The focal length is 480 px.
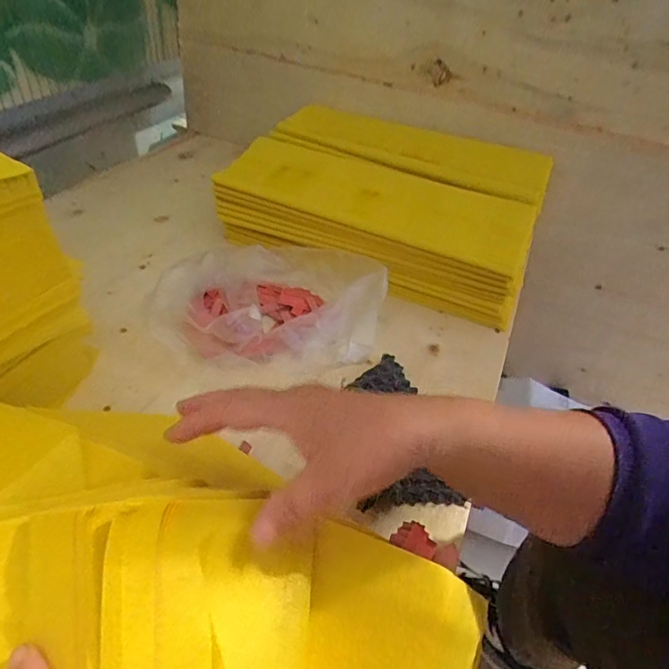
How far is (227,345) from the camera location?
0.43 meters

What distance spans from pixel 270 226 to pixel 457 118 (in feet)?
1.17

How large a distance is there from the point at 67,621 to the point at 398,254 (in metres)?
0.43

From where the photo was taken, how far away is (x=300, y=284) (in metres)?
0.54

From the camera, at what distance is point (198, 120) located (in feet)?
2.97

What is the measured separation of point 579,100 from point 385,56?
0.28 metres

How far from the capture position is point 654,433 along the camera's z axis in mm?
296

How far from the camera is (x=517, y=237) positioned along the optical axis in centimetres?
56.6

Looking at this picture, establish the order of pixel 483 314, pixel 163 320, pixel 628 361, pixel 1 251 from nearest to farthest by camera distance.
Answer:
pixel 1 251 → pixel 163 320 → pixel 483 314 → pixel 628 361

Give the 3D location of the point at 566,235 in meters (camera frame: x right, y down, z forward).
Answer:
(0.357, -0.151, 0.732)

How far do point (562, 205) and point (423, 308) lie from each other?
1.049ft

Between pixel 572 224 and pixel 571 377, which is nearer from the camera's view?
pixel 572 224

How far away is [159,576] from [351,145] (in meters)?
0.57

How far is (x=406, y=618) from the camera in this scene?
0.26 meters

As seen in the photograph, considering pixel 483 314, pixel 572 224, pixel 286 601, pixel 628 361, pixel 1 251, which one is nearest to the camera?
pixel 286 601

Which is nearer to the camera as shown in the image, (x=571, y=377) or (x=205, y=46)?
(x=205, y=46)

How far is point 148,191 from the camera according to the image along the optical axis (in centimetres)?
70.2

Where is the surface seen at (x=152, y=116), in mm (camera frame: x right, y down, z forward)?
(-334, -400, 876)

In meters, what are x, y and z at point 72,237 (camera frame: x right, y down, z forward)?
(-0.324, -0.120, 0.590)

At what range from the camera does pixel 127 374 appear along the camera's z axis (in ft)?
1.46

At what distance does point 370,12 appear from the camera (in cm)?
67.6

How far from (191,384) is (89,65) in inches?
21.21

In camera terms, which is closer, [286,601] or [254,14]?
[286,601]
